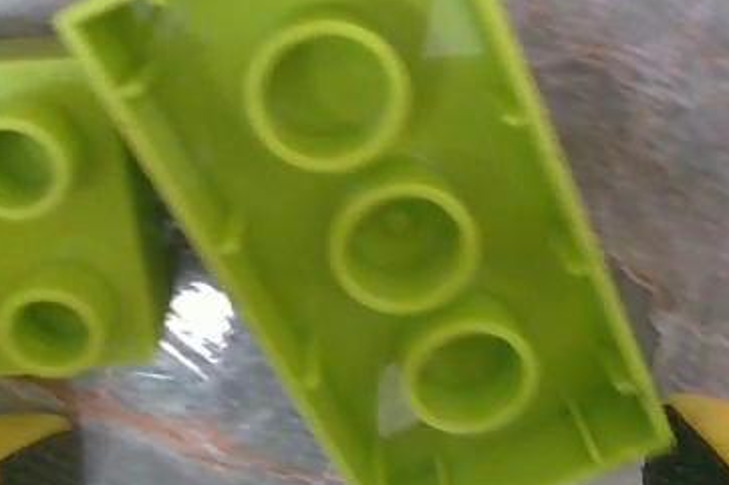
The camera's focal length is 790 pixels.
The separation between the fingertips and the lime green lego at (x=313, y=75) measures 0.05 metres.
